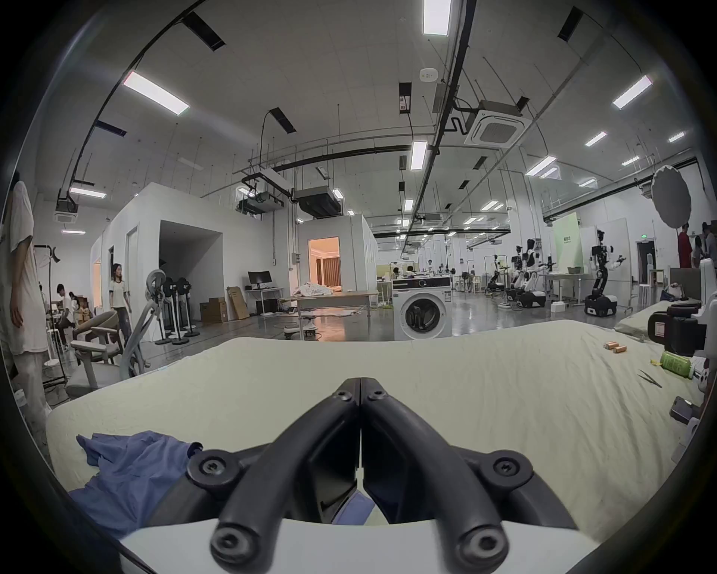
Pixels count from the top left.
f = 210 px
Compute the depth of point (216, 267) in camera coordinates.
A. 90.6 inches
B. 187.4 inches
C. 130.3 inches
B
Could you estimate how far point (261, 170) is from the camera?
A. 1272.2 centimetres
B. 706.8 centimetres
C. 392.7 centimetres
C
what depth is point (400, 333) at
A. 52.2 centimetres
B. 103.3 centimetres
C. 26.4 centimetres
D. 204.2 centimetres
D
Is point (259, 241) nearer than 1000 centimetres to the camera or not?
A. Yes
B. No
A
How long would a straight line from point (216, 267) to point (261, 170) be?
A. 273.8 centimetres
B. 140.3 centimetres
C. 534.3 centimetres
A
